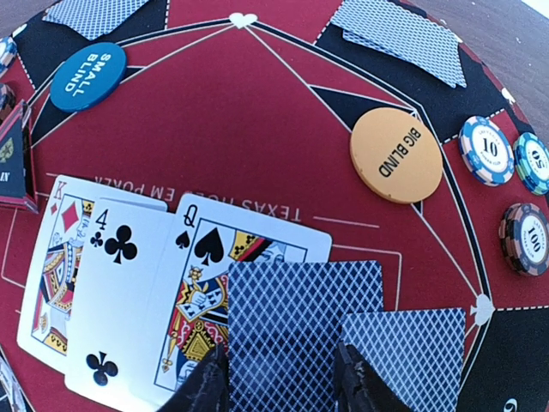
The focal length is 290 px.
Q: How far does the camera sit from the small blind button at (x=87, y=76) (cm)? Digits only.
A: 12.3
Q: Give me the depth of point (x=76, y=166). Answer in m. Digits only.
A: 0.113
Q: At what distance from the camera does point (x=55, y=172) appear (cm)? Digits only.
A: 11.1
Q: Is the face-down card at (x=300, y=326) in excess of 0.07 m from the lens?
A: Yep
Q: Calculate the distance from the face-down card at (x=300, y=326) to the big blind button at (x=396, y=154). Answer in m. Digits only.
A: 0.085
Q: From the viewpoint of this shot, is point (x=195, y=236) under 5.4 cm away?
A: Nope
